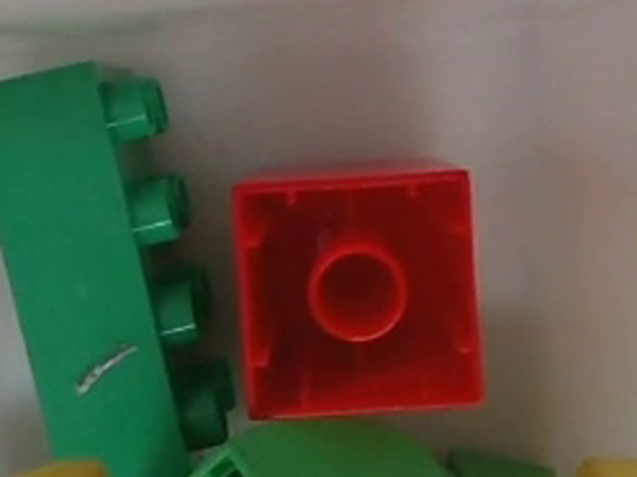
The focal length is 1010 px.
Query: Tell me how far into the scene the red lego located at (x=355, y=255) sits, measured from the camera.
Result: Maybe 5.5 in.
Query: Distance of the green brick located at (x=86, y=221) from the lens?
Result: Roughly 5.7 in from the viewpoint.
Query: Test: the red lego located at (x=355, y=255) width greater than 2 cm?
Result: Yep
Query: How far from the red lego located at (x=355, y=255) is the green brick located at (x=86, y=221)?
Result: About 1.5 in.
